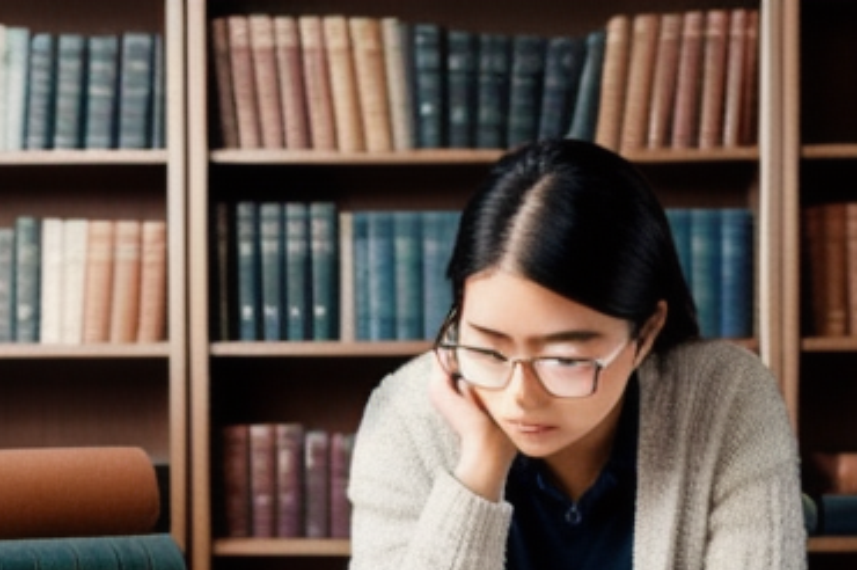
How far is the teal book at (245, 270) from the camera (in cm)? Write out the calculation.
Endpoints: (245, 201), (249, 341)
Physical size: about 24.8 cm
Size in pixels = sqrt((249 - 245)^2 + (341 - 201)^2) = 140 px
Focal length: about 1820 px
Distance = focal length * physical size / size in pixels = 1820 * 24.8 / 140 = 322.4 cm
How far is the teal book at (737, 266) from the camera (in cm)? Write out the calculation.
Endpoints: (737, 209), (736, 338)
Physical size: about 22.9 cm
Size in pixels = sqrt((737 - 736)^2 + (338 - 209)^2) = 129 px
Distance = focal length * physical size / size in pixels = 1820 * 22.9 / 129 = 323.1 cm
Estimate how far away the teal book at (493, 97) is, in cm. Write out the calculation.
Endpoints: (495, 34), (491, 148)
Physical size: about 20.1 cm
Size in pixels = sqrt((495 - 491)^2 + (148 - 34)^2) = 114 px
Distance = focal length * physical size / size in pixels = 1820 * 20.1 / 114 = 320.9 cm
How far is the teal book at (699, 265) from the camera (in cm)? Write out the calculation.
Endpoints: (703, 209), (703, 336)
Physical size: about 22.4 cm
Size in pixels = 336 - 209 = 127 px
Distance = focal length * physical size / size in pixels = 1820 * 22.4 / 127 = 321.0 cm
